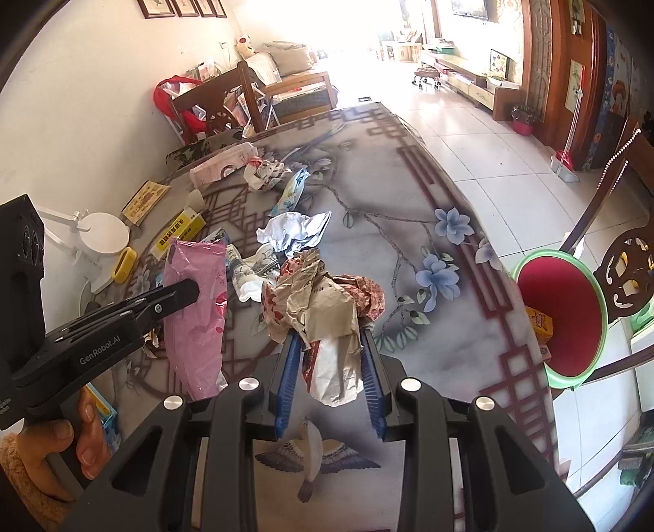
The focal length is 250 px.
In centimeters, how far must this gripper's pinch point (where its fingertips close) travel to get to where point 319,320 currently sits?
2.3

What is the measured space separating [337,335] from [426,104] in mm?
2821

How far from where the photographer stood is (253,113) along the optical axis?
33.04 inches

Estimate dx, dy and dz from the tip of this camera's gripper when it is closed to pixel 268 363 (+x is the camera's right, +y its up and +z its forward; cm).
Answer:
(-2.4, 0.2, -3.7)

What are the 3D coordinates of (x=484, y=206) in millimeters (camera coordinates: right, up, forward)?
(912, 401, 1221)

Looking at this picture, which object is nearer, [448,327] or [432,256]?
[448,327]

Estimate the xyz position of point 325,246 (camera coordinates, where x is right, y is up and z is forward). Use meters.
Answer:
(-0.003, 0.040, 0.344)

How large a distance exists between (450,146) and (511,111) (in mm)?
874

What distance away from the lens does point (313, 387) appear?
11.4 centimetres

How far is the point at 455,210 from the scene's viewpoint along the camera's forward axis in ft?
1.063

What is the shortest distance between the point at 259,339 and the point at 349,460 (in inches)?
6.97

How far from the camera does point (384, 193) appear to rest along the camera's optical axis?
372 millimetres

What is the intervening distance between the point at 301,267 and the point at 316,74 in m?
2.181

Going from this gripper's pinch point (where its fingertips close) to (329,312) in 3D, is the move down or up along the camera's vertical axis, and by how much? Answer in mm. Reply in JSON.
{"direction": "up", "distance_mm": 20}

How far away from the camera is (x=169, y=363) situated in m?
0.307

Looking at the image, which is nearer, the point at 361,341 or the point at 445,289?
the point at 361,341

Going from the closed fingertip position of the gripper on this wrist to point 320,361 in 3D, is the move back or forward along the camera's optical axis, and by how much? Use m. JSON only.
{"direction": "back", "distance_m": 0.018}

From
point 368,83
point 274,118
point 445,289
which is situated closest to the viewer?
point 445,289

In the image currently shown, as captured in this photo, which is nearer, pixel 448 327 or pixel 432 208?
pixel 448 327

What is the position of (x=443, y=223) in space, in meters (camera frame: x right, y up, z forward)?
(0.160, 0.072, 0.318)

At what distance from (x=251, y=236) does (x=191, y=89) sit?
0.949m

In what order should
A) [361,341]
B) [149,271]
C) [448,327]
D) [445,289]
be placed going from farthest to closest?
1. [149,271]
2. [445,289]
3. [448,327]
4. [361,341]

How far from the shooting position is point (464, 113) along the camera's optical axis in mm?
1822

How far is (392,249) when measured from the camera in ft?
1.036

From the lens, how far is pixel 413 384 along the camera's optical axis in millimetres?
75

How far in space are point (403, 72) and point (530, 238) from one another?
3276mm

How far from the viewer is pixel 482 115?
1760mm
